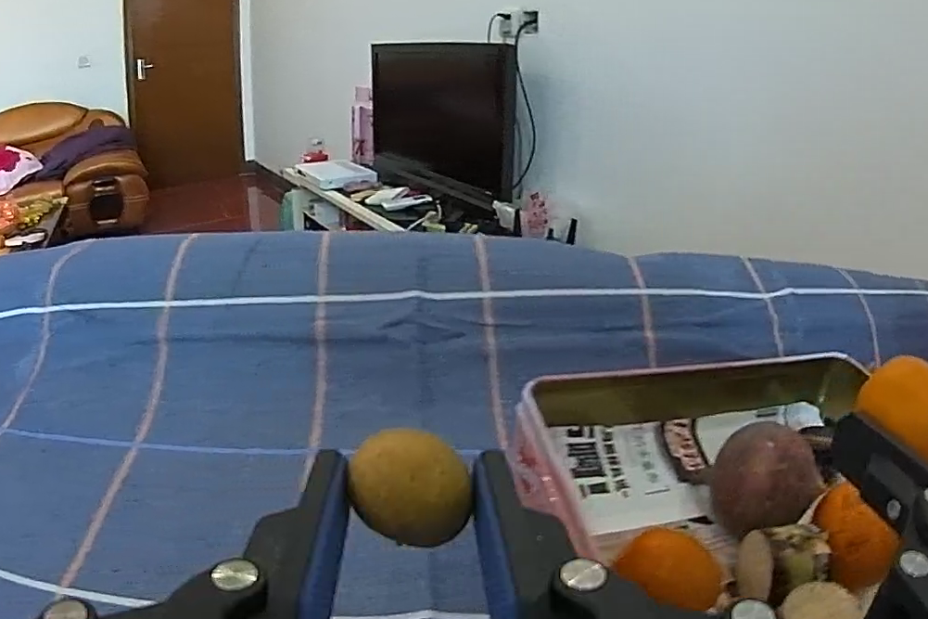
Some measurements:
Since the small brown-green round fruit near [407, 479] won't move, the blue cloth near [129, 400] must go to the right in the image to meet it.
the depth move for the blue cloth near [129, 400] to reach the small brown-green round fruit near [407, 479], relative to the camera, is closer
